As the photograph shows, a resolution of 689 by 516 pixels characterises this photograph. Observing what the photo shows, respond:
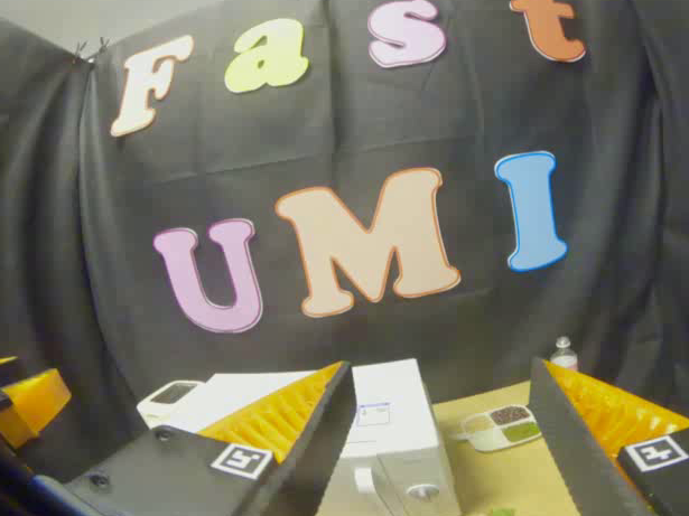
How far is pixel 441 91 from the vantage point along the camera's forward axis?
0.718 m

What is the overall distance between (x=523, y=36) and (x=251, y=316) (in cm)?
105.4

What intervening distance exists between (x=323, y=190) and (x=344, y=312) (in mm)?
311

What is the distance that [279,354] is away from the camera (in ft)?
2.752

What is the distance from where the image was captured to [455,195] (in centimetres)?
74.5

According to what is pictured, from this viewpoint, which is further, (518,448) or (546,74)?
(546,74)

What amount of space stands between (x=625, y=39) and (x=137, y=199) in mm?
1456

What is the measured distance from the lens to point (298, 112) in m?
0.762

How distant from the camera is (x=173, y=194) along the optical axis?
797 millimetres

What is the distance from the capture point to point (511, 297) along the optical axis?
30.36 inches

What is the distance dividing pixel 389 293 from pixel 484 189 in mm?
341

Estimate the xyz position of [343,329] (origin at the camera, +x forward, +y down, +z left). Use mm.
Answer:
(818, 188, 8)

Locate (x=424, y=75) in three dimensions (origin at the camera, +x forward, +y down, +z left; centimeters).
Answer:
(72.0, -48.2, -16.6)

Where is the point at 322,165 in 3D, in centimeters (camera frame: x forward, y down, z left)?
(76.9, -22.8, 5.5)

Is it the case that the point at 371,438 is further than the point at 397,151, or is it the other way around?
the point at 397,151

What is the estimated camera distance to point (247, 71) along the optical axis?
748mm

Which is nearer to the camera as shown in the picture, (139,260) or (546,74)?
(546,74)

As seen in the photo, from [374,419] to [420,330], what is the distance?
14.54 inches

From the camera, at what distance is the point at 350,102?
74.9cm

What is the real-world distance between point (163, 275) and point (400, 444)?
70.2 centimetres

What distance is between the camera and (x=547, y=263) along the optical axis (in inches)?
29.26
